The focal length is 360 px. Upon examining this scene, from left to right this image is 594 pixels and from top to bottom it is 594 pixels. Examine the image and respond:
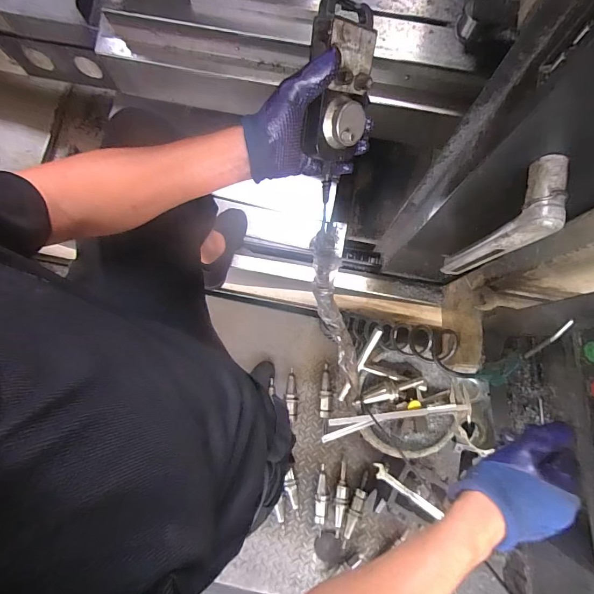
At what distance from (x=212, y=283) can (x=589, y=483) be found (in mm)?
723

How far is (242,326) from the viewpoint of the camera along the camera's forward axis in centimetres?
140.2

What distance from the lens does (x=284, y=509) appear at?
123.5cm

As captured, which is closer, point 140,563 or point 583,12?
point 140,563

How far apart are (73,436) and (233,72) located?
3.527ft

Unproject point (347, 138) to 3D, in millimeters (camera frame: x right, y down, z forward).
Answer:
(57, -180, 409)

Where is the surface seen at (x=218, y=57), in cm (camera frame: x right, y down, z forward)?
(-21.9, -66.6, 100.8)

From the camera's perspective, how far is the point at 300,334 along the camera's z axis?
137.5cm

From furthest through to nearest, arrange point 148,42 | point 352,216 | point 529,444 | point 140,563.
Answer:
point 352,216 > point 148,42 > point 529,444 > point 140,563

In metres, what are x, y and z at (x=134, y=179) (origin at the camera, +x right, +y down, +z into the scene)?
(-0.182, -0.131, 0.405)

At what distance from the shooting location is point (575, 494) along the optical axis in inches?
13.36

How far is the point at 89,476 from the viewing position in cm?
21.1

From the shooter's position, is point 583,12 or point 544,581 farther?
point 544,581

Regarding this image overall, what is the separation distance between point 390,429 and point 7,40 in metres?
1.70

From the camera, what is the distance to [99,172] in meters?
0.40

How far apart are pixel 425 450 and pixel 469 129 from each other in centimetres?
81.9

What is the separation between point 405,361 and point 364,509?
563 millimetres

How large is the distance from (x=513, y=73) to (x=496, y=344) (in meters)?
0.49

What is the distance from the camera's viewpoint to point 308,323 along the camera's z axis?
137.1cm

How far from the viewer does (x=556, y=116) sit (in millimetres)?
397

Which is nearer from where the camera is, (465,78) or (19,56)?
(465,78)

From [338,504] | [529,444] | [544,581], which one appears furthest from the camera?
[338,504]

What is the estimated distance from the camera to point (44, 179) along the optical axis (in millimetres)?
383
